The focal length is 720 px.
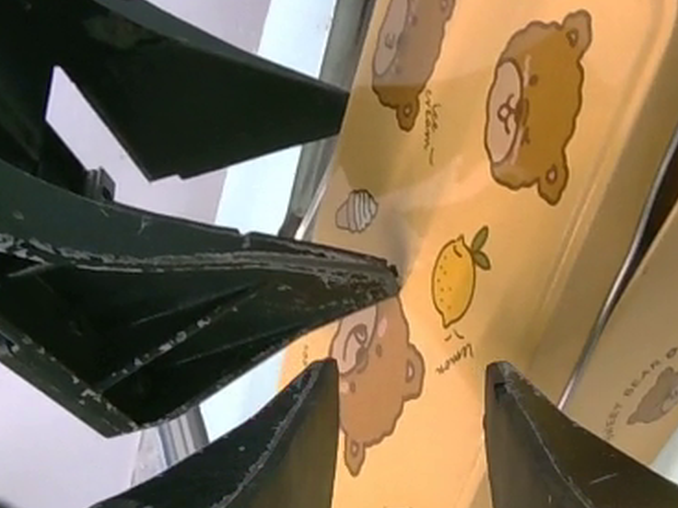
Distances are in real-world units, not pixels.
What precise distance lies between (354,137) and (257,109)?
36 millimetres

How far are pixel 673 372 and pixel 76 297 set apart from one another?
0.146 m

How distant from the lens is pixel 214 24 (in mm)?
550

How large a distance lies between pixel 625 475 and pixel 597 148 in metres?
0.073

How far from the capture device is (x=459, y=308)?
0.174m

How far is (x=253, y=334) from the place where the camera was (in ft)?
0.666

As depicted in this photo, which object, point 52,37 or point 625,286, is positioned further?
point 52,37

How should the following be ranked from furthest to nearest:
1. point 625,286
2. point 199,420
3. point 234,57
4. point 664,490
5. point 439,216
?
point 199,420
point 234,57
point 439,216
point 625,286
point 664,490

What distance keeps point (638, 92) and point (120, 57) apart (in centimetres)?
15.7

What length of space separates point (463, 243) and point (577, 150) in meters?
0.042

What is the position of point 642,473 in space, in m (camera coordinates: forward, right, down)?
(0.083, 0.037, 0.027)

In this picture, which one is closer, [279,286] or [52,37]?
[279,286]

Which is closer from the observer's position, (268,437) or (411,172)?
(268,437)

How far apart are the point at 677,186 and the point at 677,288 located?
24 mm

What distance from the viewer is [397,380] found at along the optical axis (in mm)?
199

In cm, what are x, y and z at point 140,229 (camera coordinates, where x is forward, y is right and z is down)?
(17.0, -4.5, -0.5)

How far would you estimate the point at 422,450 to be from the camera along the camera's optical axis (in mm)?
185

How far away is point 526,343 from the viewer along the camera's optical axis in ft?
0.499

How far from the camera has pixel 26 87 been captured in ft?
0.711

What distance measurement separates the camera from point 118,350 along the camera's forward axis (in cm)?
19.4

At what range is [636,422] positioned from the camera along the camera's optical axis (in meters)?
0.171

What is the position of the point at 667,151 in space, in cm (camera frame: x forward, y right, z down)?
(13.1, 6.2, -1.9)

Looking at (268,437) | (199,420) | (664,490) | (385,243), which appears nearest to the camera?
(664,490)
